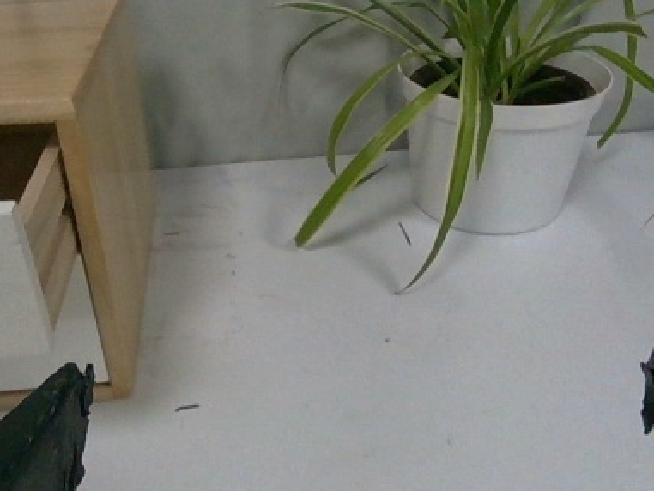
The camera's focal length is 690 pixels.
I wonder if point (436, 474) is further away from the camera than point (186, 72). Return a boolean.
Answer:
False
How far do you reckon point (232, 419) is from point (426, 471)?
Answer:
12.4 cm.
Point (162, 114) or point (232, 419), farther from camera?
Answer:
Point (162, 114).
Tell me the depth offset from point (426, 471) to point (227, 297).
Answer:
13.3 cm.
